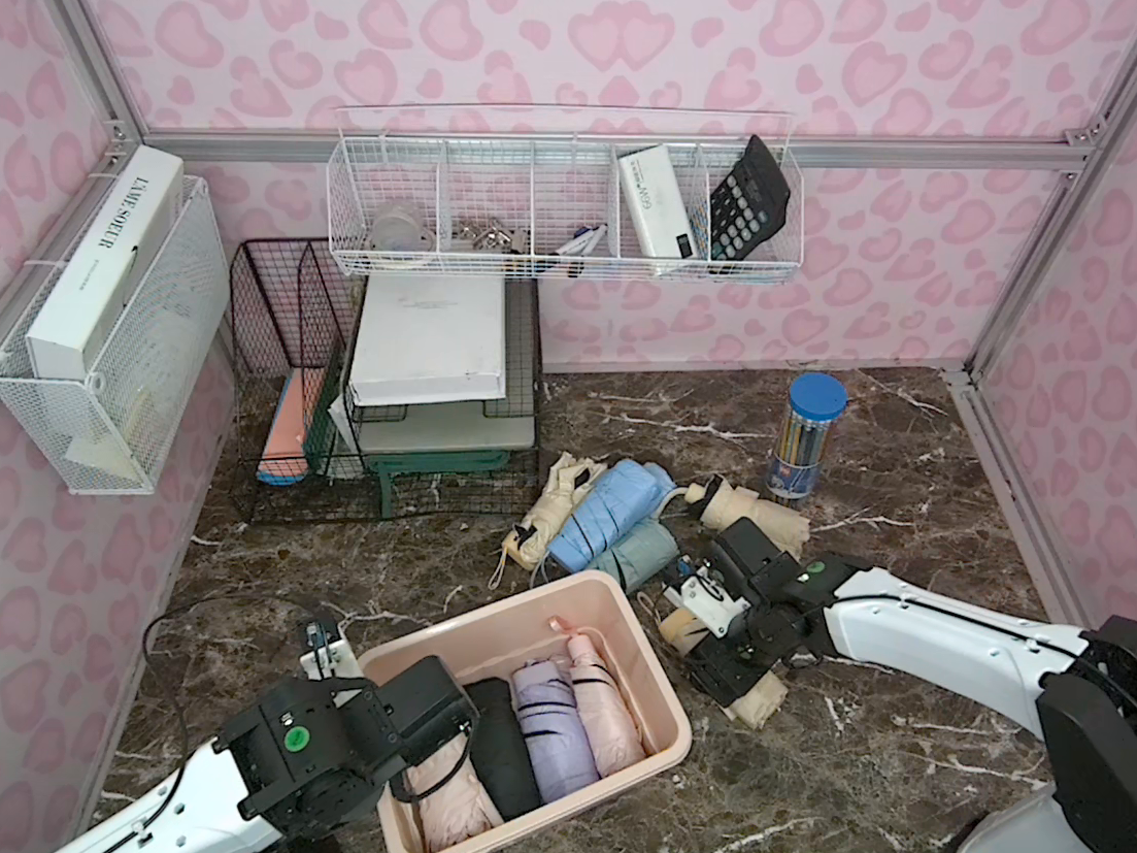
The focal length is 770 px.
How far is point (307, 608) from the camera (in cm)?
97.4
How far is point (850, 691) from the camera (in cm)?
90.1
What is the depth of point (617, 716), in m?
0.827
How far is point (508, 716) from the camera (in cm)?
85.9
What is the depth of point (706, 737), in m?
0.868
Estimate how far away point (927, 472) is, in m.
1.101
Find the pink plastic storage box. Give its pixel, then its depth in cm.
(599, 605), 83.9 cm
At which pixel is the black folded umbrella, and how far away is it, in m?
(505, 761), 0.814 m
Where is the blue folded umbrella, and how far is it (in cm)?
(626, 493), 99.2 cm
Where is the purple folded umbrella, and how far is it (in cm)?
(562, 759), 81.5 cm
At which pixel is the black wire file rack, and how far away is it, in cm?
(357, 396), 90.0 cm
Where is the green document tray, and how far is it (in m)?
(482, 435), 0.942 m
